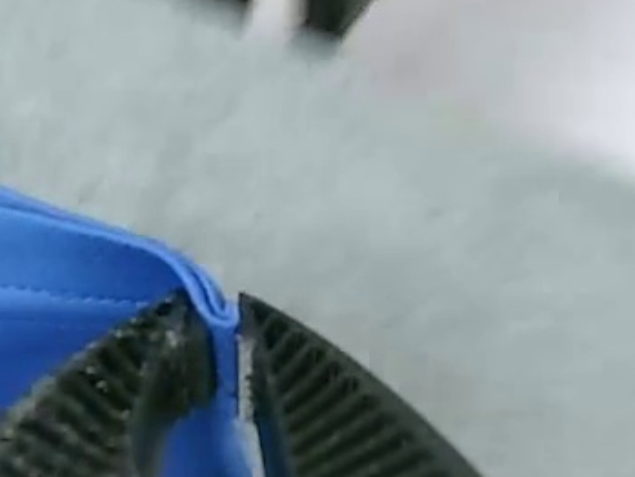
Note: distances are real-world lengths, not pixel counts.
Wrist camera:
1. Determine the distance from the point at column 444, row 346 to the point at column 548, row 70. Tell me briefly.
About 15.7 in apart.
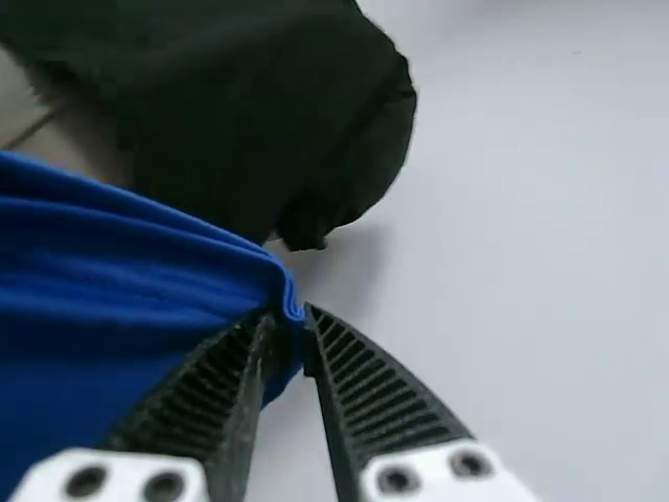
2. Determine the distance from the point at column 183, row 440 to the point at column 121, row 445. Tell me briefly.
About 0.4 in apart.
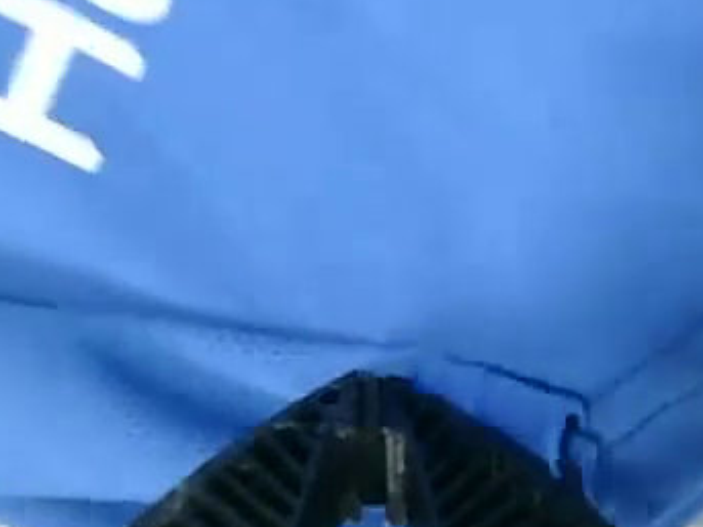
3. Determine the distance from the point at column 675, row 355 to the point at column 617, row 275. Tell me briefly.
About 0.6 in apart.
